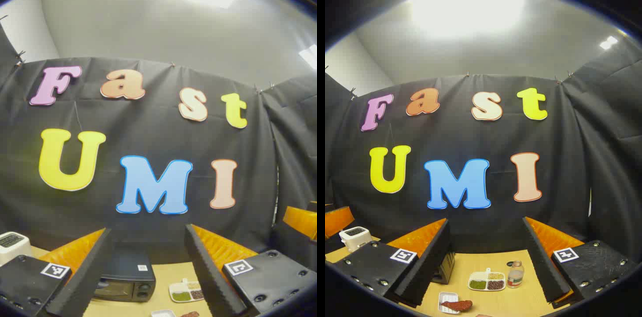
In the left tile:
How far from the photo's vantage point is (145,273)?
40.9 centimetres

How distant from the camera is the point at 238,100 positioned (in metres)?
0.949

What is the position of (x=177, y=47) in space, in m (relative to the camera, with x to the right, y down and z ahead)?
(0.283, -1.607, 1.581)

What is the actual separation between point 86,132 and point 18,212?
633 mm

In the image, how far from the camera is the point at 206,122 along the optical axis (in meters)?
0.869

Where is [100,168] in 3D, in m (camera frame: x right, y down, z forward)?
(-0.270, 0.054, 0.717)

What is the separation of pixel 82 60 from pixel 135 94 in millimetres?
472

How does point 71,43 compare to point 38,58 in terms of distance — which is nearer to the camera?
point 38,58

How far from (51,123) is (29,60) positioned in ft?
3.956

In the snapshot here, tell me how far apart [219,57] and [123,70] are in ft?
5.315

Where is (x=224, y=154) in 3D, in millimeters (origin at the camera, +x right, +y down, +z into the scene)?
(382, -29, 873)

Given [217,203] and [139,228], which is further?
[217,203]

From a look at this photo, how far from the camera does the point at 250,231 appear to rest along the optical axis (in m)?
0.829

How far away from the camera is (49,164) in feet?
2.096

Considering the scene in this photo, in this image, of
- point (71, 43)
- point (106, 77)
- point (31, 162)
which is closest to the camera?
point (31, 162)

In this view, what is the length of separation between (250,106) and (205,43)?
133.0cm

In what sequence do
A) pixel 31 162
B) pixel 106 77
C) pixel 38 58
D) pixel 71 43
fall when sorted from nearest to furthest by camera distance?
pixel 31 162 < pixel 106 77 < pixel 38 58 < pixel 71 43

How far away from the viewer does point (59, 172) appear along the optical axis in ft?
2.125

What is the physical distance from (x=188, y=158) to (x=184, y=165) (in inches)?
1.86

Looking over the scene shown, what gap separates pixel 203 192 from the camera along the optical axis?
2.690 ft

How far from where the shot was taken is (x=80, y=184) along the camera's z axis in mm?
668

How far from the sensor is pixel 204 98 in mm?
887
